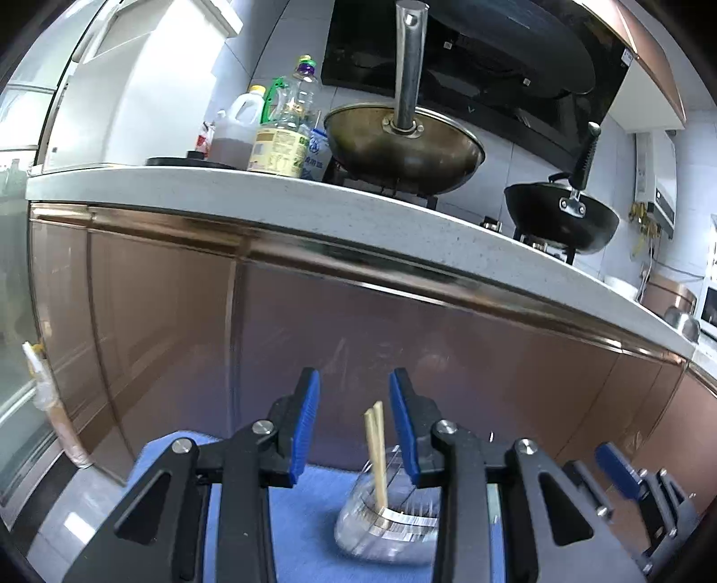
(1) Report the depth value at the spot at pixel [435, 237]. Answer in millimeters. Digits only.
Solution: 230
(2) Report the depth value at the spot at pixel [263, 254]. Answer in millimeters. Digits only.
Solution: 243
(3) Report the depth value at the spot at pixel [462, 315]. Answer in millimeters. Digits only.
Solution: 260
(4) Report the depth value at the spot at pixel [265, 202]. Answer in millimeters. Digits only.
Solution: 221
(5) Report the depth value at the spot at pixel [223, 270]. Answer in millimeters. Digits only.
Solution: 248
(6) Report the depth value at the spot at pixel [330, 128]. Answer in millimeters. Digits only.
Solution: 429
